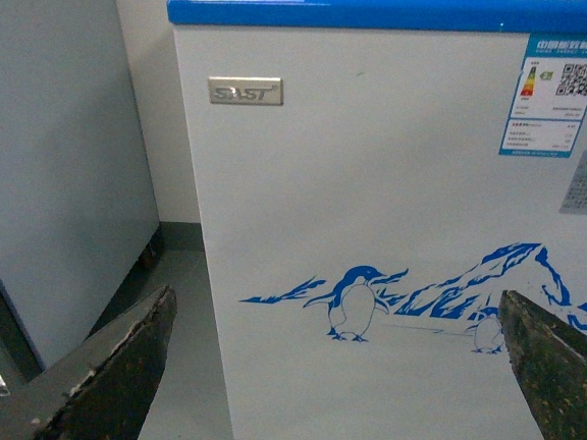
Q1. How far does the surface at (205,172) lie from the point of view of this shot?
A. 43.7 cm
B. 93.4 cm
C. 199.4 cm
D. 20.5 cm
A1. A. 43.7 cm

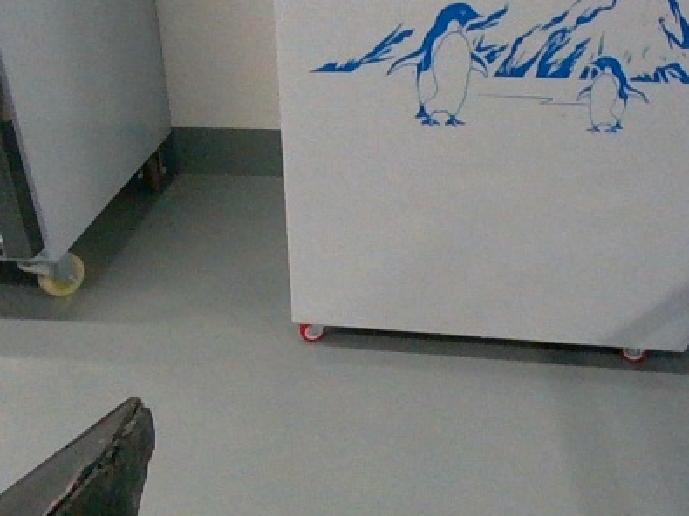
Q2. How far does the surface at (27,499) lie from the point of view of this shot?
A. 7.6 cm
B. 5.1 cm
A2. A. 7.6 cm

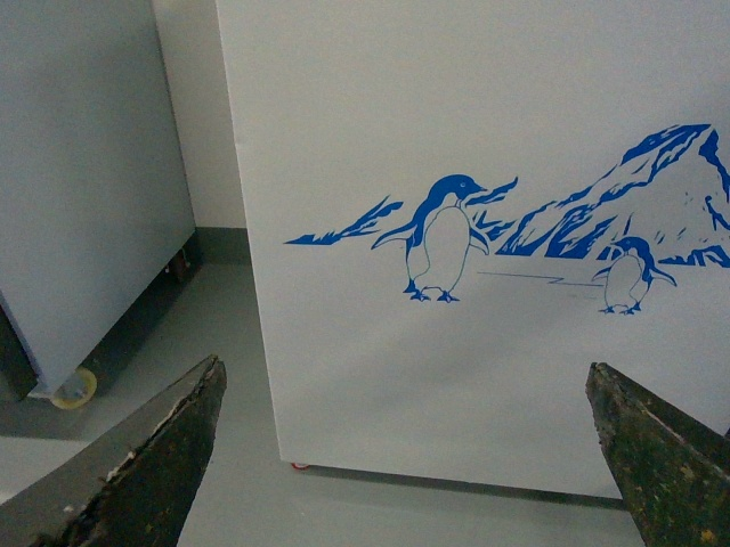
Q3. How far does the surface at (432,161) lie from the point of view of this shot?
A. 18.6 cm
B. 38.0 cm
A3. B. 38.0 cm

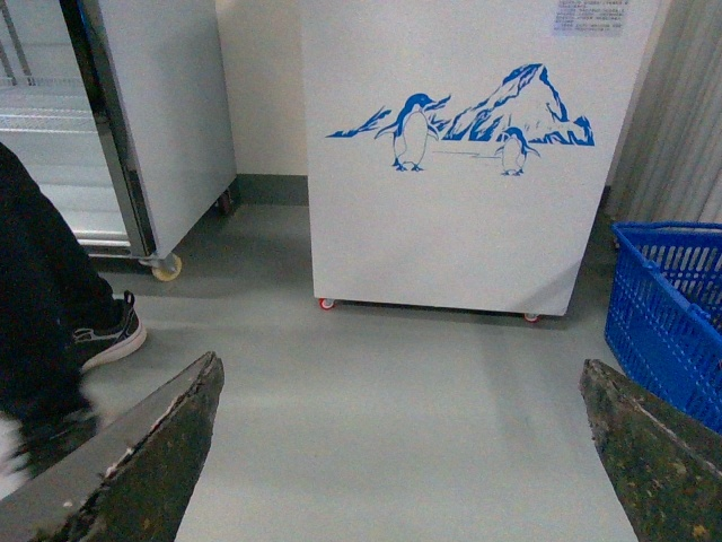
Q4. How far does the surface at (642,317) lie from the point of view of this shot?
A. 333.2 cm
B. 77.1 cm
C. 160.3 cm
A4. B. 77.1 cm

